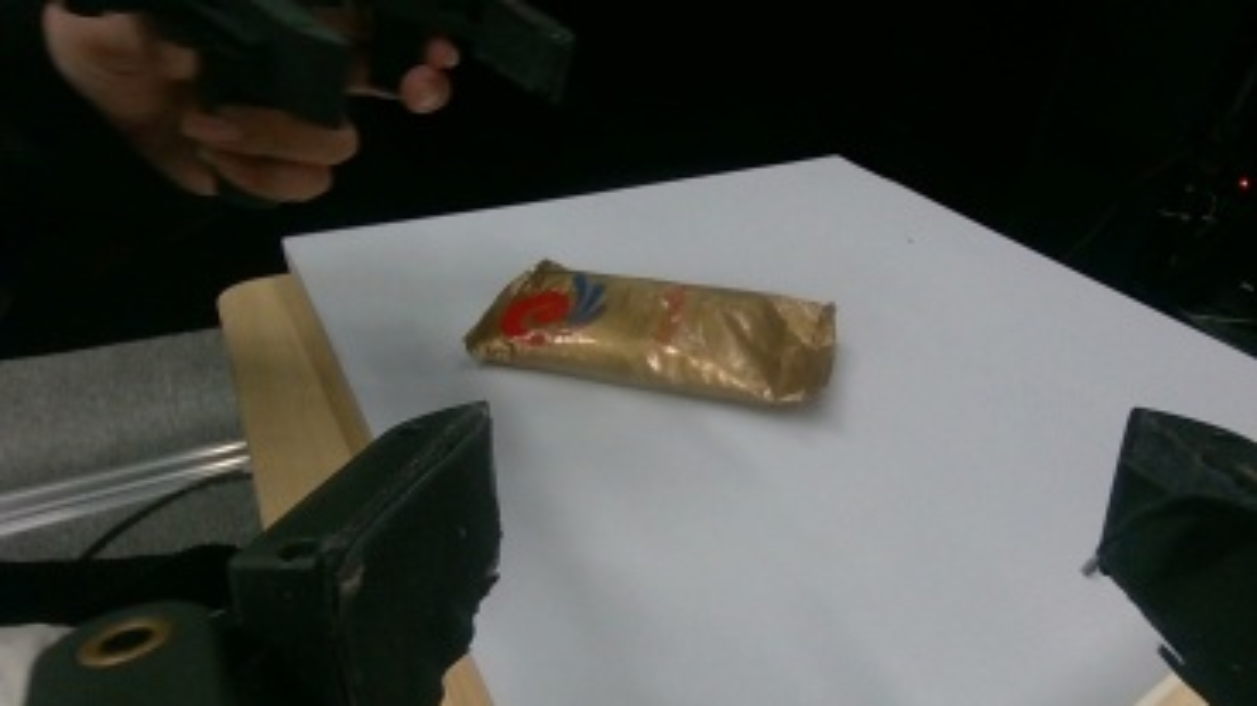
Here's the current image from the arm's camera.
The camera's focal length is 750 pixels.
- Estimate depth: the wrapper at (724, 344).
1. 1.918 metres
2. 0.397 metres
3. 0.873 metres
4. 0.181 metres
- 2.
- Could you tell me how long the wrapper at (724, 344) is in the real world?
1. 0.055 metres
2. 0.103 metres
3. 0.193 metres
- 3.
